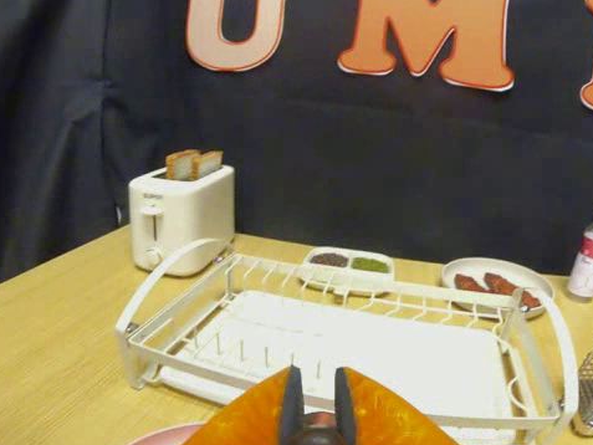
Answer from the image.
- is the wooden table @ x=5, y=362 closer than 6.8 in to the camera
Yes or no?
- no
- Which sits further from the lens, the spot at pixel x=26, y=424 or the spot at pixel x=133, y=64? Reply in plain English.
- Of the spot at pixel x=133, y=64 and the spot at pixel x=26, y=424, the camera is farther from the spot at pixel x=133, y=64.
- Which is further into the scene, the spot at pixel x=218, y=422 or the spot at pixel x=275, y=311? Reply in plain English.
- As for the spot at pixel x=218, y=422 and the spot at pixel x=275, y=311, the farther away is the spot at pixel x=275, y=311.
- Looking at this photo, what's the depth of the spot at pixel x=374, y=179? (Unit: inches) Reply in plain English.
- Measured from the camera, the spot at pixel x=374, y=179 is 32.0 in away.
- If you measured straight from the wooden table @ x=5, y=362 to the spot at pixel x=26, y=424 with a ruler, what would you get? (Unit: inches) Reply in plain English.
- In the real scene, the wooden table @ x=5, y=362 and the spot at pixel x=26, y=424 are separated by 4.2 in, point to point.
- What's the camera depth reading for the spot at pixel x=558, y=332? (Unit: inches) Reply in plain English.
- The spot at pixel x=558, y=332 is at a depth of 11.3 in.
